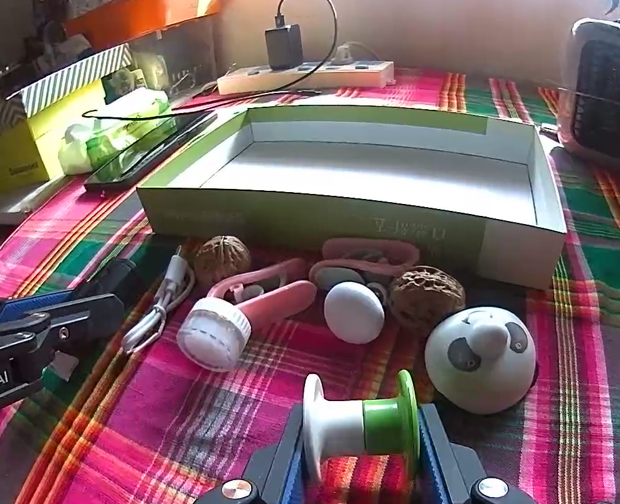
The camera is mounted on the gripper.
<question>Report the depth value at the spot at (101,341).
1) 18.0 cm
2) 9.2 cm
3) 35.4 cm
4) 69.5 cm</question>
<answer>1</answer>
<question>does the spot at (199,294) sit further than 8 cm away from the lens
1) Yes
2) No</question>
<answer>1</answer>
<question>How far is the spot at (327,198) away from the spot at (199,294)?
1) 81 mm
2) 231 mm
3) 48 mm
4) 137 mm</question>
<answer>1</answer>
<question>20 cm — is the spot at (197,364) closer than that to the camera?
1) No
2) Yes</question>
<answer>2</answer>
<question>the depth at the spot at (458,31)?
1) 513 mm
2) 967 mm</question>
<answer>1</answer>
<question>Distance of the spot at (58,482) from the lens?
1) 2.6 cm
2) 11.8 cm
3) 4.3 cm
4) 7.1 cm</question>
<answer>2</answer>
